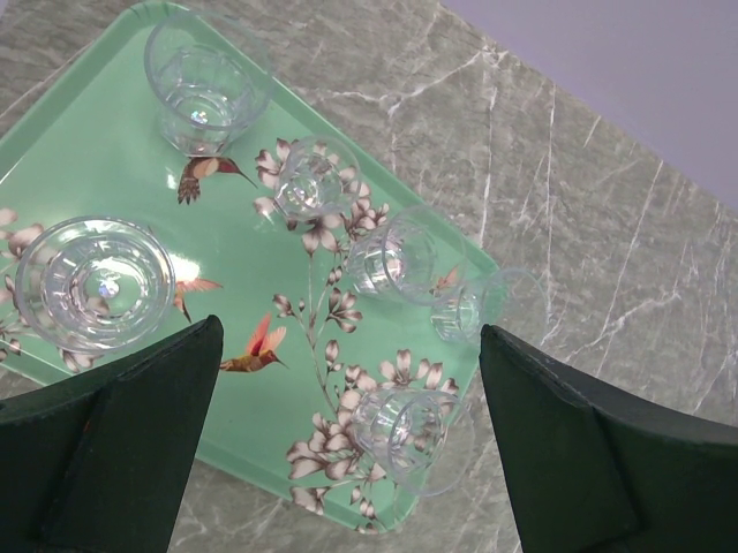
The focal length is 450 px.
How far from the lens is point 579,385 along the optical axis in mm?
92

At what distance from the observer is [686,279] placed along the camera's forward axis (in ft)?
2.291

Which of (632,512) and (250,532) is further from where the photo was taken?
(250,532)

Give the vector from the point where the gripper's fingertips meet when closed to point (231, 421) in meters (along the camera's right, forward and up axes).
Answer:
(-0.109, 0.231, -0.102)

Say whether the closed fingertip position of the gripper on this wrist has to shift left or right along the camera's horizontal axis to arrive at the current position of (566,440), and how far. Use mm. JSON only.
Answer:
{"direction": "right", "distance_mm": 43}

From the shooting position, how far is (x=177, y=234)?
1.217 feet

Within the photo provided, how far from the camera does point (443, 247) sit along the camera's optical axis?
19.24 inches

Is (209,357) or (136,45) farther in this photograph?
(136,45)

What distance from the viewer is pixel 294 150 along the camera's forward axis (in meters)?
0.416

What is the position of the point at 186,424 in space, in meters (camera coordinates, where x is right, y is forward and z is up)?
(-0.049, 0.122, -0.039)

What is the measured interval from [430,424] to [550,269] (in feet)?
0.831

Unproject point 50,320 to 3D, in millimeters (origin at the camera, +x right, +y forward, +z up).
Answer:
(-233, 327, -30)

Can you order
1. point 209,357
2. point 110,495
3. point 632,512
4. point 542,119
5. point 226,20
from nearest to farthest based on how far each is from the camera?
point 632,512
point 110,495
point 209,357
point 226,20
point 542,119

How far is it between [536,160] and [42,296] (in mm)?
537

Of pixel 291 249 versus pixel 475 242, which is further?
pixel 475 242

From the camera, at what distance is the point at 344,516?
0.414 m

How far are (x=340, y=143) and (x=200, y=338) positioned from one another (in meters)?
0.343

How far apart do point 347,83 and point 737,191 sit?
0.687 meters

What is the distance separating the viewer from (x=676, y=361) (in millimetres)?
672

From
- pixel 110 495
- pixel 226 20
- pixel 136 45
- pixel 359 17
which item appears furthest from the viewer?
pixel 359 17

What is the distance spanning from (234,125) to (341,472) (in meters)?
0.321

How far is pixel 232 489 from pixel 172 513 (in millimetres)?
299

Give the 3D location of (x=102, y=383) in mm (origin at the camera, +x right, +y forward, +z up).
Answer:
(-54, 90, -21)

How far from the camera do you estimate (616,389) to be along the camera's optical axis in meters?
0.090

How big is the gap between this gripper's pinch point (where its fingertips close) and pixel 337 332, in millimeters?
281

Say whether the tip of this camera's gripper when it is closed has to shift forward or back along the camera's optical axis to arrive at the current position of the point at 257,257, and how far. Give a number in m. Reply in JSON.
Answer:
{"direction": "forward", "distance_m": 0.250}

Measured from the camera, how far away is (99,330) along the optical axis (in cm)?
34.1
